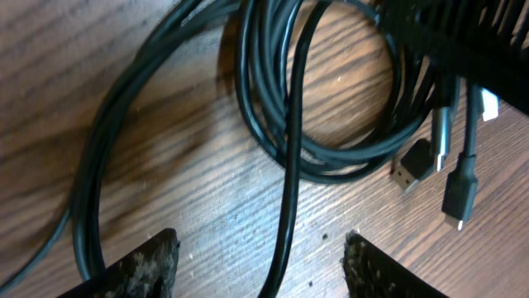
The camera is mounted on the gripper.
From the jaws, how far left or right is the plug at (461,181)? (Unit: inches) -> 3.8 in right
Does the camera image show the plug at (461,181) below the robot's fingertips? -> No
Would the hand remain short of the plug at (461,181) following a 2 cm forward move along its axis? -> Yes
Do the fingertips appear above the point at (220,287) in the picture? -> Yes
